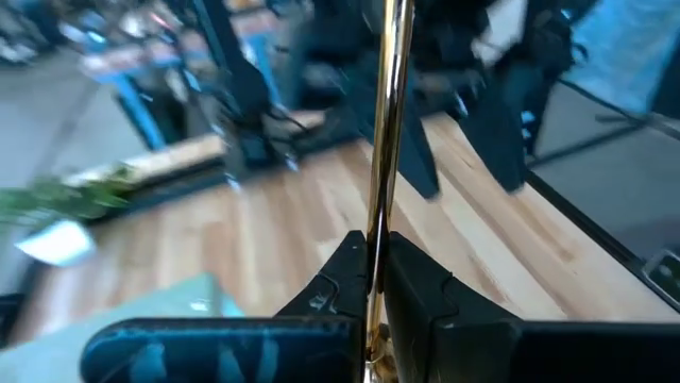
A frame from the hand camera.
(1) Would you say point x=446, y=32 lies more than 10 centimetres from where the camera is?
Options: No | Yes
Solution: Yes
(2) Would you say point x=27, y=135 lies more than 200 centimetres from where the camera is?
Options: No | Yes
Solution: Yes
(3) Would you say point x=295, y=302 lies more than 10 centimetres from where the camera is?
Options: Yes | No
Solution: No
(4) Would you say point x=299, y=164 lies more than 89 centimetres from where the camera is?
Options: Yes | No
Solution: No
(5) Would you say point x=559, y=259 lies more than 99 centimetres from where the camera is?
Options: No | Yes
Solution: No
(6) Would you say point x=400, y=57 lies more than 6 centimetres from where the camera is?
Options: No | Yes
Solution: Yes
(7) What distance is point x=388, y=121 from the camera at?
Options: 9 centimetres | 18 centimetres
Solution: 9 centimetres
